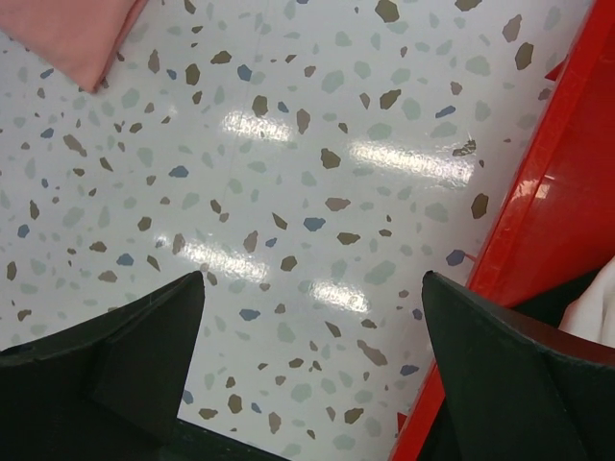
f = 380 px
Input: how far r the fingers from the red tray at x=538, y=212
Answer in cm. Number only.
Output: 22.6
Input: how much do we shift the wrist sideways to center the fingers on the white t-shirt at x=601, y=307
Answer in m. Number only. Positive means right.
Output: +0.192
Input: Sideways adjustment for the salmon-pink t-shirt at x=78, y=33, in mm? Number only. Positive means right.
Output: -222
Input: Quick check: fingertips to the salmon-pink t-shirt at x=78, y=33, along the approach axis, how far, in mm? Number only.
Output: 290
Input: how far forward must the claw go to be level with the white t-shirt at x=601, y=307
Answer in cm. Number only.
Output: 4.1
